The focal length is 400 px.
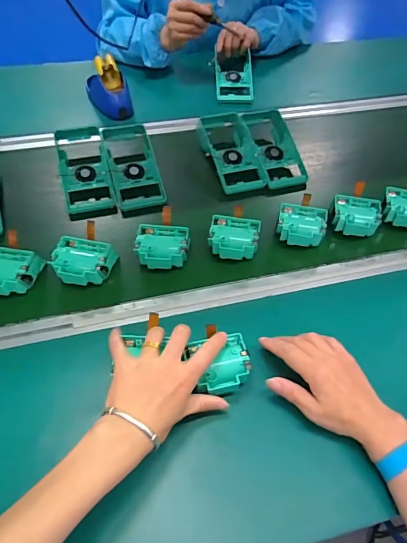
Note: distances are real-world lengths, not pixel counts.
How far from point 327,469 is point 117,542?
234 millimetres

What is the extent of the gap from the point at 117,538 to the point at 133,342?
0.206m

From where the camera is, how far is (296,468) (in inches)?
16.97

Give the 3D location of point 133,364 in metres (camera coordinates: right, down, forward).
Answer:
(-0.073, 0.099, 0.419)

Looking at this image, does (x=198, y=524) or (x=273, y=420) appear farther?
(x=273, y=420)

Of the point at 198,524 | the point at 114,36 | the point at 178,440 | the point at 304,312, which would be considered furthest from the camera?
the point at 114,36

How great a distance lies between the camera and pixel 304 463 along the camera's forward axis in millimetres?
434

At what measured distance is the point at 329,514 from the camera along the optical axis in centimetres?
40.4

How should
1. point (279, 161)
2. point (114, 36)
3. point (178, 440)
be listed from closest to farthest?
point (178, 440), point (279, 161), point (114, 36)

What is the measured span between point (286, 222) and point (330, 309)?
0.151m

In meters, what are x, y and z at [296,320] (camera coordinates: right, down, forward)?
(0.133, 0.072, 0.568)

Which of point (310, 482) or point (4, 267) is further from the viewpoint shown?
point (4, 267)

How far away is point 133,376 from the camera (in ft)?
1.335

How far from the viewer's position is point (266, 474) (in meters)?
0.427

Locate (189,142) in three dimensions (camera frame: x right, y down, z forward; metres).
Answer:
(-0.025, -0.249, 0.826)

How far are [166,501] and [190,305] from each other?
0.812 feet

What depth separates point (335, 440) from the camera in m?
0.439

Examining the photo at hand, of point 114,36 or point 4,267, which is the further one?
point 114,36

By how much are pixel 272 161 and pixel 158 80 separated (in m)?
0.445

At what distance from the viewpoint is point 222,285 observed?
60.2cm

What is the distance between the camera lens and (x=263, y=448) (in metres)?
0.442

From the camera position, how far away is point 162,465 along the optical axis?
0.430 m

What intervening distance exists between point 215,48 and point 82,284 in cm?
71.5
